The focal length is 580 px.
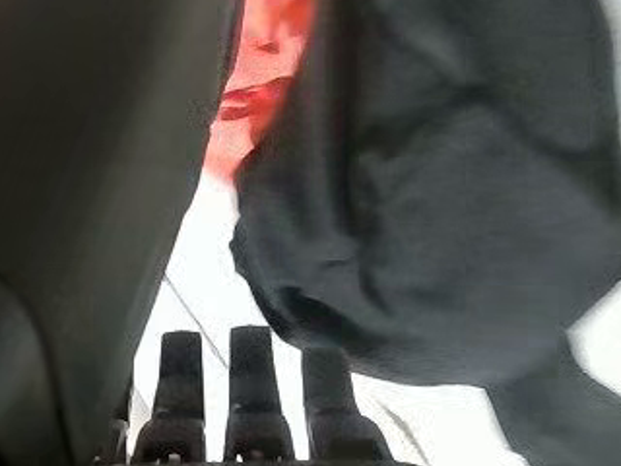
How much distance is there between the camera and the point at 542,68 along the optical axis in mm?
334

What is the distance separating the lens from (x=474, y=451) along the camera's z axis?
0.547 m

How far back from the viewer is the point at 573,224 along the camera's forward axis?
344 mm

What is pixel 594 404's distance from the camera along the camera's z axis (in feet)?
1.387

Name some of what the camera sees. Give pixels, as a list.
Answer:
- black garment [453,181]
